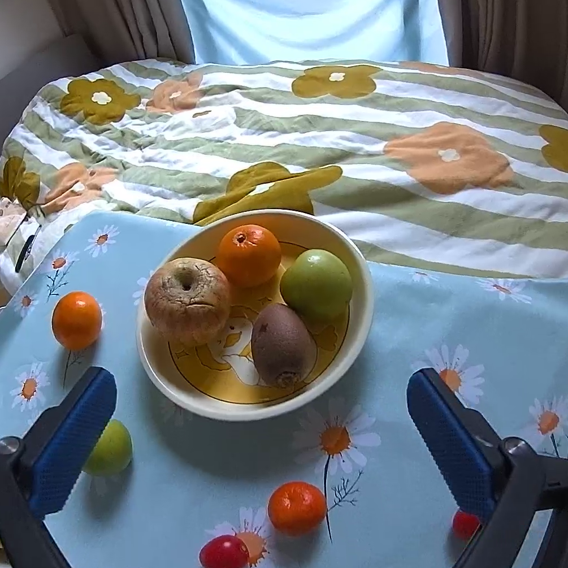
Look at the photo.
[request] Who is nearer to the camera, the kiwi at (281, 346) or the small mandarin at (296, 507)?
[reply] the small mandarin
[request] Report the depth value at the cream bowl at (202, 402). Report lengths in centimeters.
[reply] 24.5 centimeters
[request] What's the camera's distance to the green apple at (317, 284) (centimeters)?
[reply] 25.4 centimeters
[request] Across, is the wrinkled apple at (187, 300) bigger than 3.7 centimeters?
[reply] yep
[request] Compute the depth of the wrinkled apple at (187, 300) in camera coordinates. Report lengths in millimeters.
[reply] 253 millimeters
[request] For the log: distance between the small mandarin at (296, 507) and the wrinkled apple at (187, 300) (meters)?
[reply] 0.164 meters
